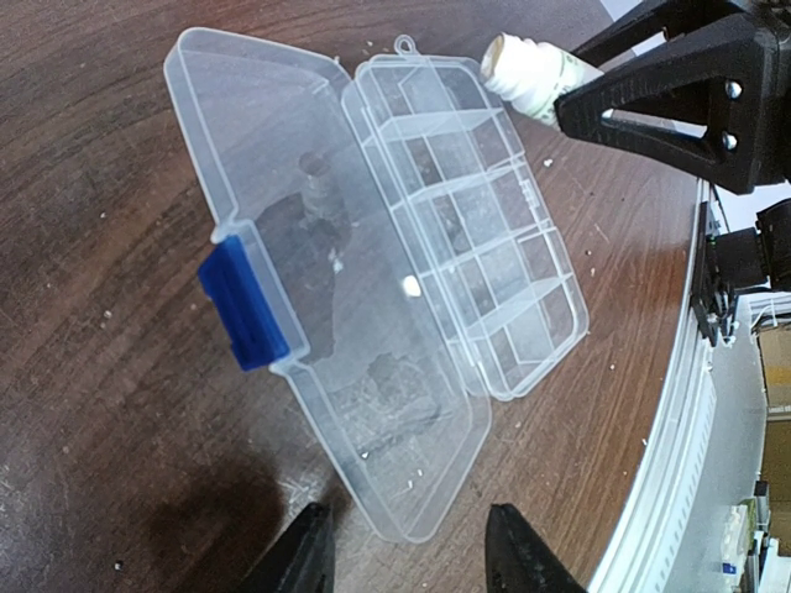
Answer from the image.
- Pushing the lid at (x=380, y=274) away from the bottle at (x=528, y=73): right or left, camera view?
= left
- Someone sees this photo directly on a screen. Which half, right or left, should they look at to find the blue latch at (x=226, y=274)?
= left
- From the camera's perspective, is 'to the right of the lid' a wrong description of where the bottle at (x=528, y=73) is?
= no
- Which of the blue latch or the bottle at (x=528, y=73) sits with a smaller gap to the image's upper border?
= the bottle
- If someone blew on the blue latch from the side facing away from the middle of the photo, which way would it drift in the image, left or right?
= right
